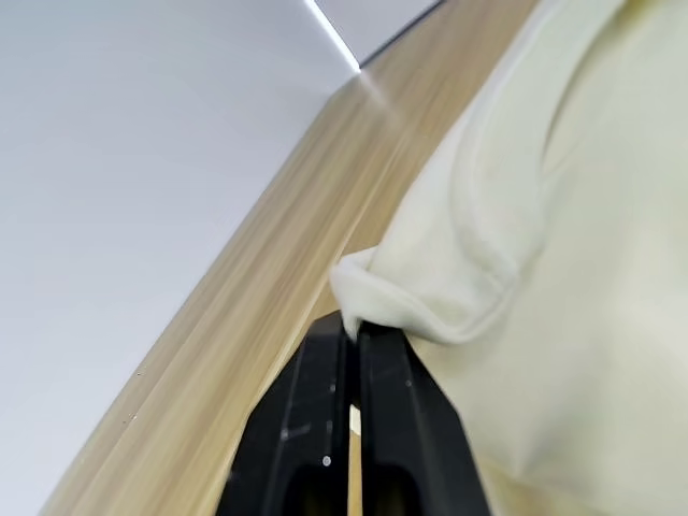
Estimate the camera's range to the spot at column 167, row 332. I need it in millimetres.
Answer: around 635 mm
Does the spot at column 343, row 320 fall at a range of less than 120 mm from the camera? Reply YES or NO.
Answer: YES
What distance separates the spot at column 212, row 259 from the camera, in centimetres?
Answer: around 69 cm
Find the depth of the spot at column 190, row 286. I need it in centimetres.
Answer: around 67 cm
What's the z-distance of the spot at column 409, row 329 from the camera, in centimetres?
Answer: around 8 cm
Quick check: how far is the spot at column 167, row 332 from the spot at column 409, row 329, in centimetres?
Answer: around 67 cm
